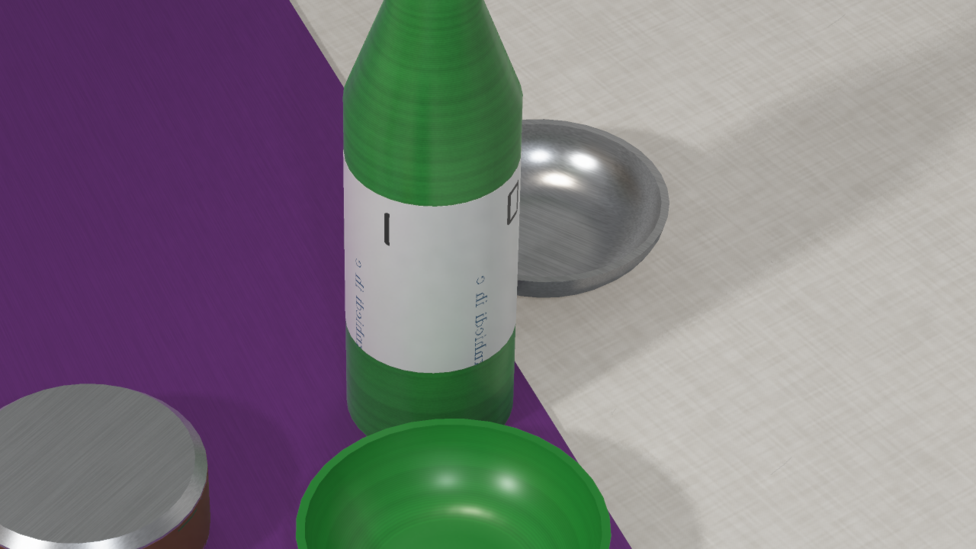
How much distance separates the camera from the surface at column 196, row 512 (centimeters)?

114.8 centimetres.

If I drew a straight line from the surface at column 592, row 69 to the surface at column 450, row 193, how long would it be (centimeters)?

26.4 centimetres.

Please tell me the depth of the surface at column 592, row 69 as seen from the camera. [centimeters]

138.3 centimetres.

quick q: the surface at column 631, row 17 farther from cam than the surface at column 368, row 46?

Yes.

